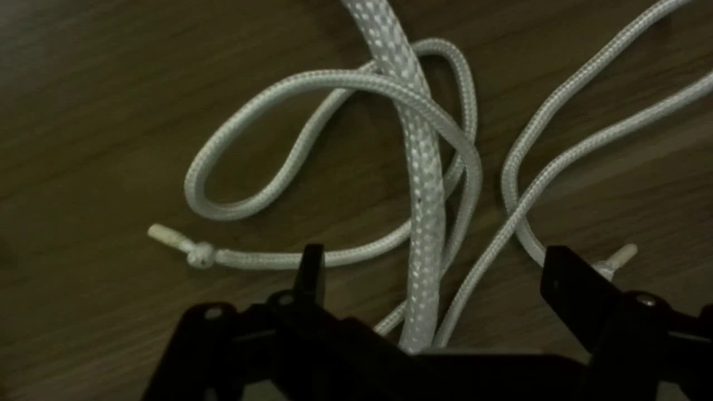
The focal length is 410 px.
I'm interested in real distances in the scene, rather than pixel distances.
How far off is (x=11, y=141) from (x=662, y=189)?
0.932 ft

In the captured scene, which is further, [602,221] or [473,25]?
[602,221]

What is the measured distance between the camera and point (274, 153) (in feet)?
0.554

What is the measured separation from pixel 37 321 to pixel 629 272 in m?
0.280

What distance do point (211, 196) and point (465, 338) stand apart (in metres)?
0.141

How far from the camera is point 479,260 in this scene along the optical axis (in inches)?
7.48

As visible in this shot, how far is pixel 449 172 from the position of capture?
0.178 m

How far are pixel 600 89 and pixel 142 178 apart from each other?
7.85 inches

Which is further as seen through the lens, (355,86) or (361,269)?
(361,269)

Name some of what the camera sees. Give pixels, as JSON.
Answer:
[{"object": "thick rope", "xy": [425, 173]}]

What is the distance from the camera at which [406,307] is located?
18.4cm

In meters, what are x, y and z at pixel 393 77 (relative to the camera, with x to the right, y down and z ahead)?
(0.013, -0.046, 0.151)

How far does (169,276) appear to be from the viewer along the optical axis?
17.9cm

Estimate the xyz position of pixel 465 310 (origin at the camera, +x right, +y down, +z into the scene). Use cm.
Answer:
(5.4, 5.4, 20.3)

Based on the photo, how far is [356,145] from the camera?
0.173 meters

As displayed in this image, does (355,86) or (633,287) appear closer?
(355,86)

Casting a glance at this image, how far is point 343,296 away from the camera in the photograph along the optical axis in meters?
0.193

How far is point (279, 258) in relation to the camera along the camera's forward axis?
17.6 cm
